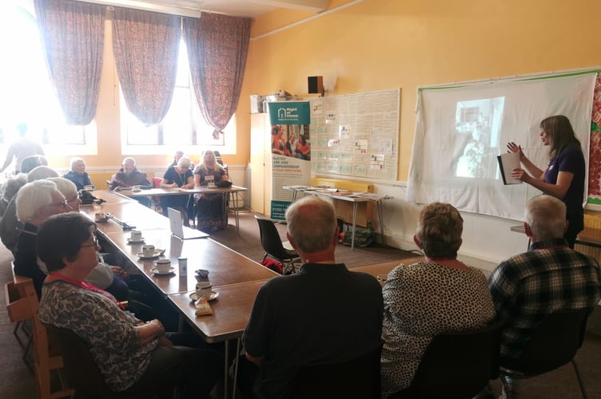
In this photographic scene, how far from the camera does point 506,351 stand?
2.10 meters

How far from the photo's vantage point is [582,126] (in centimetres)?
430

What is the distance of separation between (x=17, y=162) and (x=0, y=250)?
5.75 ft

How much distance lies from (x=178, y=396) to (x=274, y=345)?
0.76 metres

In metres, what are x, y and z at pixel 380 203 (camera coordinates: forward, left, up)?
(6.71, -1.13, -0.05)

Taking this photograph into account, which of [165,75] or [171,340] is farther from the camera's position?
[165,75]

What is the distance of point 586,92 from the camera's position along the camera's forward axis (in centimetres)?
424

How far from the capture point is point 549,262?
197 centimetres

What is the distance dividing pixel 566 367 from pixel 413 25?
14.5 feet

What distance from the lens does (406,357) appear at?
1797 mm

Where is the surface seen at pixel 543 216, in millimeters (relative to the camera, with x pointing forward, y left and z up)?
(2113, -1094, -77)

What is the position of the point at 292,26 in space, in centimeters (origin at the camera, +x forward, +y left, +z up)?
(847, 14, 312)

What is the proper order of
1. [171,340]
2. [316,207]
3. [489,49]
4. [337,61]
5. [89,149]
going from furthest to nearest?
1. [89,149]
2. [337,61]
3. [489,49]
4. [171,340]
5. [316,207]

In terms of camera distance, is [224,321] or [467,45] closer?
[224,321]

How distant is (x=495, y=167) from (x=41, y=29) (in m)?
7.39

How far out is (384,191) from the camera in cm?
670

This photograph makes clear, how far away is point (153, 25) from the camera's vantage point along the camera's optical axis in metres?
8.71

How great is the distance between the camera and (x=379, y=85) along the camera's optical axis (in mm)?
6633

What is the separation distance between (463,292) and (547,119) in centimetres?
250

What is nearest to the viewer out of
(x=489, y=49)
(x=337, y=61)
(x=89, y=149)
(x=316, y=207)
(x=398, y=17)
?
(x=316, y=207)

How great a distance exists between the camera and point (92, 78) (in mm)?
8289

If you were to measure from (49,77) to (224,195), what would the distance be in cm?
369
